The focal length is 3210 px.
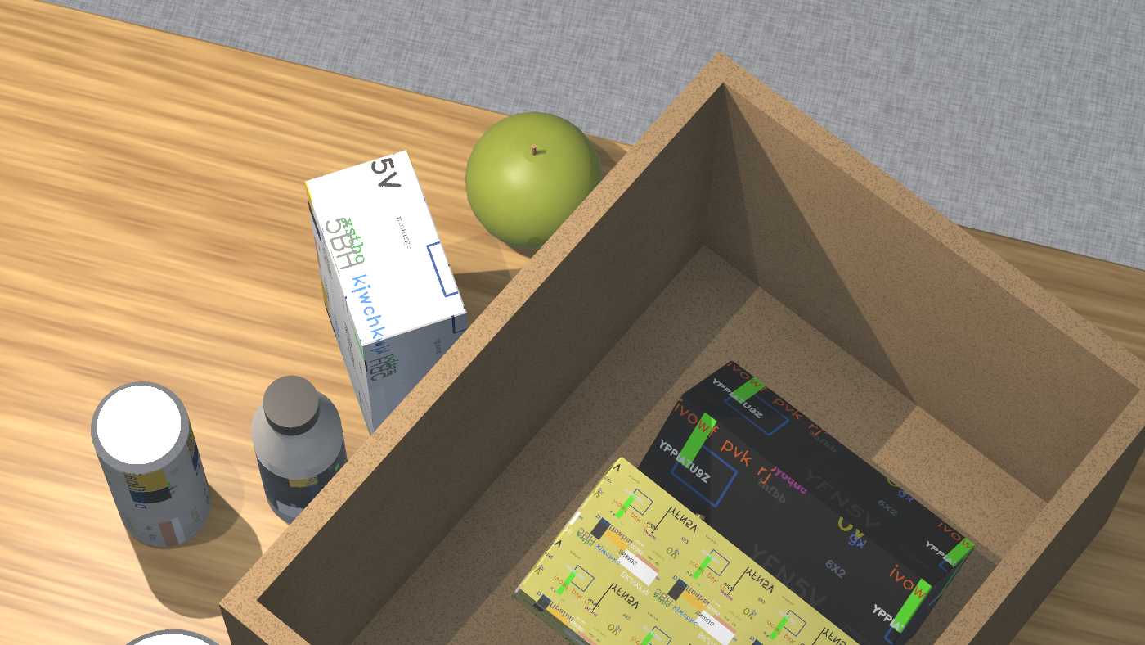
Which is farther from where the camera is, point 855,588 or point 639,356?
point 639,356

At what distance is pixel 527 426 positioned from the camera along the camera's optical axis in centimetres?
183.2

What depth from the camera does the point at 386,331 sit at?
1696 mm

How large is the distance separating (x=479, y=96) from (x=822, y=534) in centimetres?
104.9

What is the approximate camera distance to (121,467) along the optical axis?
171.5 cm

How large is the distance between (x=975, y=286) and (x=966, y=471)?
7.87 inches

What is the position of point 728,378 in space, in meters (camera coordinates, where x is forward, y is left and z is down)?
(1.806, -0.088, 0.032)

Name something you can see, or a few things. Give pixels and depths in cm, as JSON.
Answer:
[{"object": "box", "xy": [383, 279], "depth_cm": 170.8}, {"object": "bottle", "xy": [296, 444], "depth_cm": 173.8}]

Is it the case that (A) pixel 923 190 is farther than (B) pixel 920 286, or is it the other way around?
(A) pixel 923 190

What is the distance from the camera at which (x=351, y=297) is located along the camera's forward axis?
5.589ft

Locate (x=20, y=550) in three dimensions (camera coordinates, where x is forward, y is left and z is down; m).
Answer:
(1.835, 0.316, 0.130)

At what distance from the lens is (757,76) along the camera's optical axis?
2.743 metres

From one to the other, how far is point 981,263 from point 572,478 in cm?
30.6

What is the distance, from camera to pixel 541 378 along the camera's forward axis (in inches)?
70.43

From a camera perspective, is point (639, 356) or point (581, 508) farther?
point (639, 356)

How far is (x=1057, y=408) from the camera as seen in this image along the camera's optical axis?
1735 mm

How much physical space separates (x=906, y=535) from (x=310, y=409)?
33.4 cm

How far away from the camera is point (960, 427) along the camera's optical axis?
185.1 centimetres
